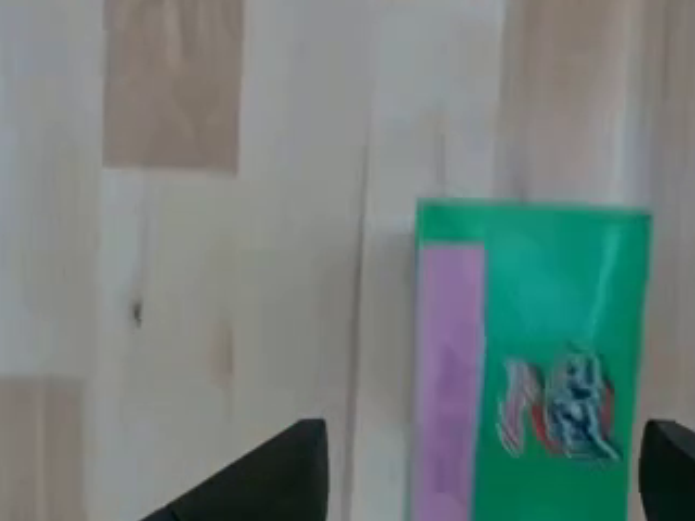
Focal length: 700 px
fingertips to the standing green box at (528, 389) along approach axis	1.6 cm
